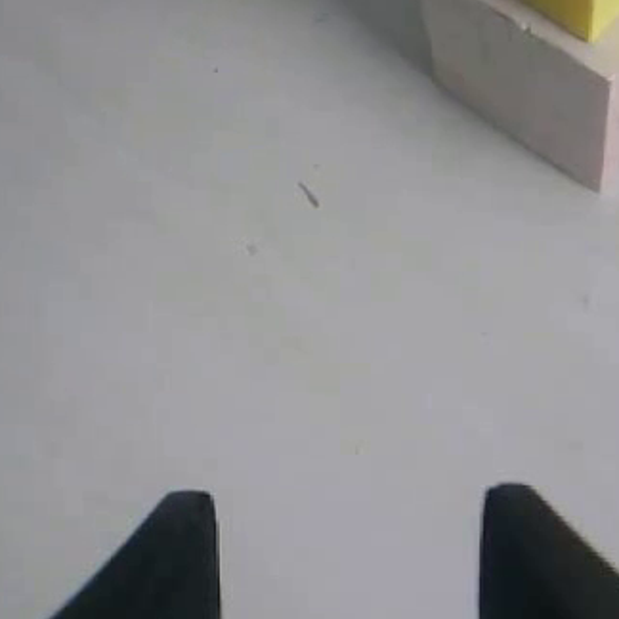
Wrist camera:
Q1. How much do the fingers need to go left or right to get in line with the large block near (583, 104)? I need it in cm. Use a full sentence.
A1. The side-to-side move that centers the gripper on the large block near (583, 104) is 8.1 centimetres right.

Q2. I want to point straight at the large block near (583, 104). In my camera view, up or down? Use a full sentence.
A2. In image space, the end effector points at the large block near (583, 104) after moving up.

